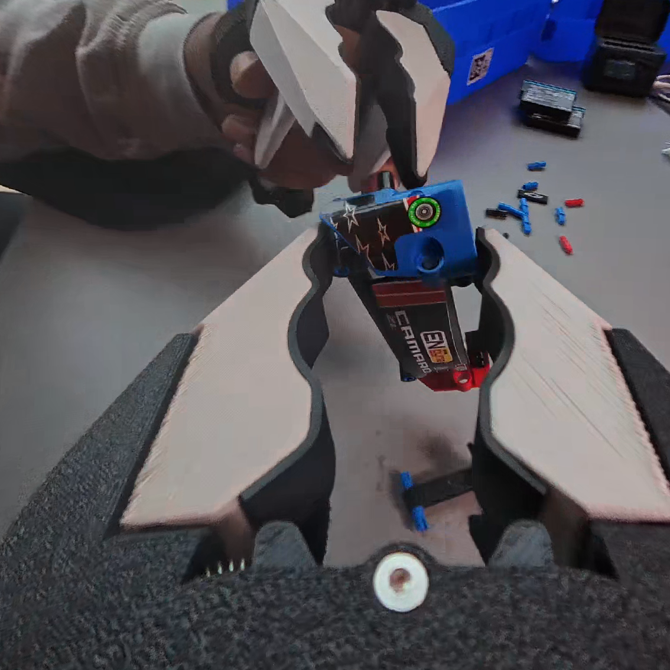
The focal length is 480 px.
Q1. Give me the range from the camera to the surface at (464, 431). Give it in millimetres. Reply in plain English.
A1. It's 230 millimetres away.

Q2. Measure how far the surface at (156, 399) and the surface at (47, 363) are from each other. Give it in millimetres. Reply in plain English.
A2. Looks like 202 millimetres.

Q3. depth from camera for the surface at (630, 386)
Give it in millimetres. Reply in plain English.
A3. Approximately 76 millimetres.

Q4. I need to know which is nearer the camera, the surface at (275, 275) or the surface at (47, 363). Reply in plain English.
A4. That would be the surface at (275, 275).

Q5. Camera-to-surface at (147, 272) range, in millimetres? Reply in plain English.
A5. I'd estimate 295 millimetres.

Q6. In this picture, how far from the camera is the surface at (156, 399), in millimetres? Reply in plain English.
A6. Roughly 85 millimetres.

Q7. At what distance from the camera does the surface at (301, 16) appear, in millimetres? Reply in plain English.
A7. Somewhere near 135 millimetres.

